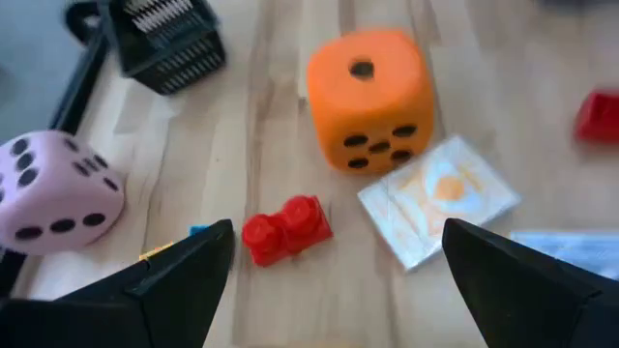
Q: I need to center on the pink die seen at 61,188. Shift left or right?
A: left
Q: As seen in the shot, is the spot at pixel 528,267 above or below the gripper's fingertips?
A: below
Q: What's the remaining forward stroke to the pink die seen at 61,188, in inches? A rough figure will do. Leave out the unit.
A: 5
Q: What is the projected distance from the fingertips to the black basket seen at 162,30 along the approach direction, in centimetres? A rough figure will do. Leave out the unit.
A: 36
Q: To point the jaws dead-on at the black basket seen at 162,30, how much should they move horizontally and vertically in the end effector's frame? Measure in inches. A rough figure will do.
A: left: 8, up: 4
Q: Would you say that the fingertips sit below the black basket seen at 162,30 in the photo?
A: yes
